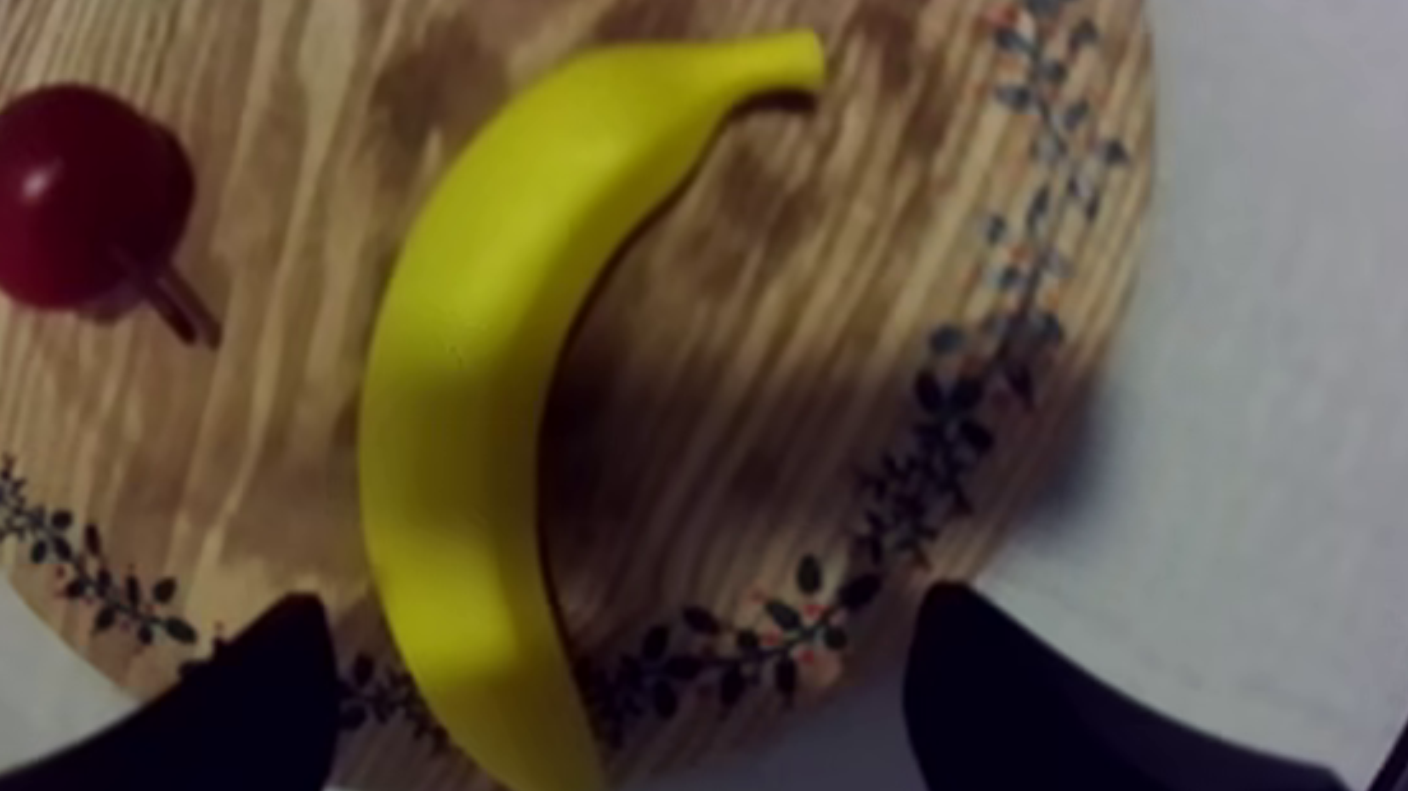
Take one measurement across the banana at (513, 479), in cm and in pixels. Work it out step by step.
Actual span ≈ 13.5 cm
Edge pixels: (439, 720), (647, 45)
Span in the image = √((647 − 439)² + (720 − 45)²) = 706 px
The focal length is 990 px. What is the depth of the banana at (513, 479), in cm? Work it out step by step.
Distance = focal length × actual span ÷ span in the image = 990 × 13.5 ÷ 706 = 18.9 cm
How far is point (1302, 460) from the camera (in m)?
0.186
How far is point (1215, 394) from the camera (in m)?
0.188
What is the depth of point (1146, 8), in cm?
17.1
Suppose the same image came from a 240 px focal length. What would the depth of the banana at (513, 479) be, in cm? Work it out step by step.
Distance = focal length × actual span ÷ span in the image = 240 × 13.5 ÷ 706 = 4.6 cm
